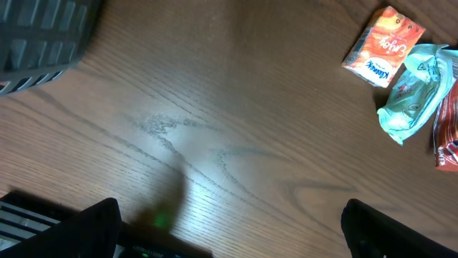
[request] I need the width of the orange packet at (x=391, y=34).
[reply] Best guess: 53 mm.
